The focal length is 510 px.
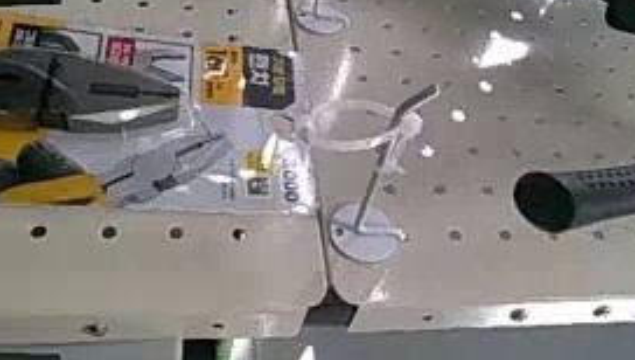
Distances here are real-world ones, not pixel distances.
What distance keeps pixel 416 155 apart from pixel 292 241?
0.316 feet

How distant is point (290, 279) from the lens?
0.23 meters

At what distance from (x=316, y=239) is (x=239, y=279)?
4.3 centimetres

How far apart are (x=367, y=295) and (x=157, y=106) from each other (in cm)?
12.8

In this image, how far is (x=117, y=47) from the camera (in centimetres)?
17.3

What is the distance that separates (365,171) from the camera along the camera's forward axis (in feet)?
0.91

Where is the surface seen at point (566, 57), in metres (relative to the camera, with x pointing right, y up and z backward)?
(0.189, 0.094, -0.388)

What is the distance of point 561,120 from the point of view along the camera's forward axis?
1.109ft

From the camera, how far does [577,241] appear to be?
275 millimetres

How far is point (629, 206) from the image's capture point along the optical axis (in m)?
0.17

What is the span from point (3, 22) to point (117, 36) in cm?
3.7

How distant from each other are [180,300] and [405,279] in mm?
103

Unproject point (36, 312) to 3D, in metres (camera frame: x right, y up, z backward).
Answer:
(-0.111, -0.052, -0.195)

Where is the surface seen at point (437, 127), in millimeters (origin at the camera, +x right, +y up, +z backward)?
(73, 32, -310)

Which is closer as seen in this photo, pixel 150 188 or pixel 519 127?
pixel 150 188

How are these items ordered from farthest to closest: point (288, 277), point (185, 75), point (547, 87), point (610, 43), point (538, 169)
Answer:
point (610, 43) → point (547, 87) → point (538, 169) → point (288, 277) → point (185, 75)

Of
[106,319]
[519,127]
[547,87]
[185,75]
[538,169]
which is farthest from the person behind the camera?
[547,87]

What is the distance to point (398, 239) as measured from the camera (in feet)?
0.82

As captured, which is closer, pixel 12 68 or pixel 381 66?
pixel 12 68

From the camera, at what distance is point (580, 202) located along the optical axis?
15.3 centimetres

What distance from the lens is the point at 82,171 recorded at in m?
0.15

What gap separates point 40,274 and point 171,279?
0.173 ft

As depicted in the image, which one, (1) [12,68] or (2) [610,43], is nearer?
(1) [12,68]
